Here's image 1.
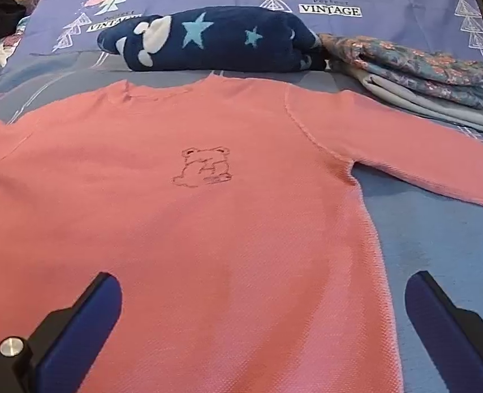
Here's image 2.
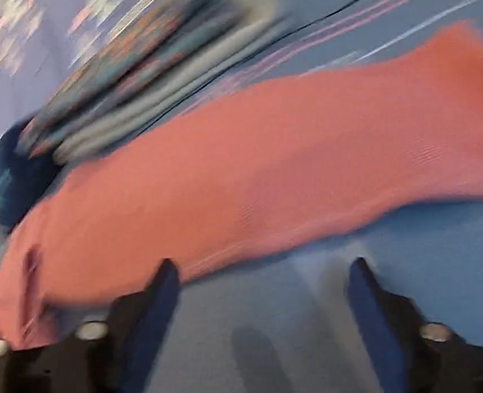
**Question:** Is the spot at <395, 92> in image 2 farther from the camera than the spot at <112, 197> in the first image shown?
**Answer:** no

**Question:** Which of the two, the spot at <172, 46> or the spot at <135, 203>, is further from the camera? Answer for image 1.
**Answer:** the spot at <172, 46>

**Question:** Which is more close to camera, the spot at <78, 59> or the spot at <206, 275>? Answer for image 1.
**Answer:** the spot at <206, 275>

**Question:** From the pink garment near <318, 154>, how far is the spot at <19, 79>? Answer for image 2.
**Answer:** 110.1 centimetres

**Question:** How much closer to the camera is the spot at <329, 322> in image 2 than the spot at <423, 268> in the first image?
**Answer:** 9.6 centimetres

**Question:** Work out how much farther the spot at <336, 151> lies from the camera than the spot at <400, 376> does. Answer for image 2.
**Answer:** 8.6 centimetres

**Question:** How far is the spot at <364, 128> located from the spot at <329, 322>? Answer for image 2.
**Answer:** 8.9 centimetres

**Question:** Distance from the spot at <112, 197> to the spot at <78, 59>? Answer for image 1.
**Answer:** 59.6 centimetres

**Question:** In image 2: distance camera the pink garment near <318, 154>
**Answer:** 15.6 centimetres

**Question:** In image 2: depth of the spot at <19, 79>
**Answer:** 89.1 centimetres

